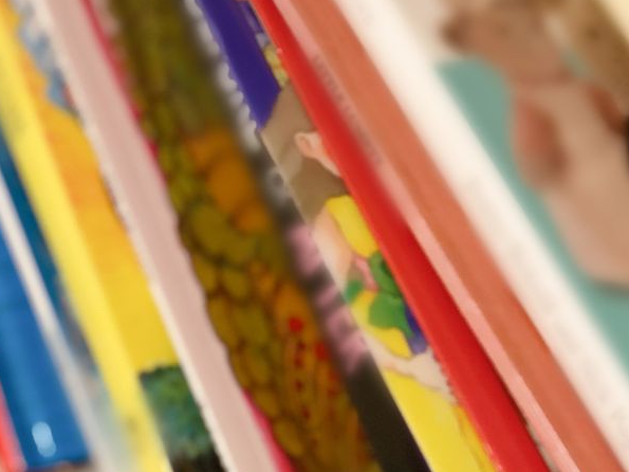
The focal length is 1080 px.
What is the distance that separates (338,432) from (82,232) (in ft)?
0.38

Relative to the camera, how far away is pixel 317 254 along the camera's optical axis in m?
0.36

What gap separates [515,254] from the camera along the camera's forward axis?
27 cm

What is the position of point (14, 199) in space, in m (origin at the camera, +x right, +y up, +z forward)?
(-0.12, 0.01, 0.43)

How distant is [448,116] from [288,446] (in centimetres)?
14

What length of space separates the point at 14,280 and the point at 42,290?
0.03 m

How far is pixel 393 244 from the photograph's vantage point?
297 mm

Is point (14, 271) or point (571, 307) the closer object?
point (571, 307)

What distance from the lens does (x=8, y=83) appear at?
0.41 metres

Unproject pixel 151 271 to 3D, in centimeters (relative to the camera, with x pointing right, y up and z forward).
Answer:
(-6, -1, 37)

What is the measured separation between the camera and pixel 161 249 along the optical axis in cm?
37

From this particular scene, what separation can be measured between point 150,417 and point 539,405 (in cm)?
16

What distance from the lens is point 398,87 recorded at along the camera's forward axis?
29 cm

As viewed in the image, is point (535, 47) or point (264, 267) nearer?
point (535, 47)

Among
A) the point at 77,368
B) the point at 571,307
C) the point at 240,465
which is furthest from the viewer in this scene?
the point at 77,368

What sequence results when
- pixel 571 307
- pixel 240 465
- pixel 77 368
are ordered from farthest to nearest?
pixel 77 368 > pixel 240 465 > pixel 571 307

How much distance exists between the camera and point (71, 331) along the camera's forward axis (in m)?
0.42

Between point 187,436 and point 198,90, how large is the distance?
0.42 ft

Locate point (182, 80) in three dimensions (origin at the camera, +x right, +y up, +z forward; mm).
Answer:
(-50, 59, 404)

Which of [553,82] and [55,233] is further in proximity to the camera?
[55,233]

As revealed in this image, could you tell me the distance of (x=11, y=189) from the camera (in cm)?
43

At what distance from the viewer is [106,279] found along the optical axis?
39cm
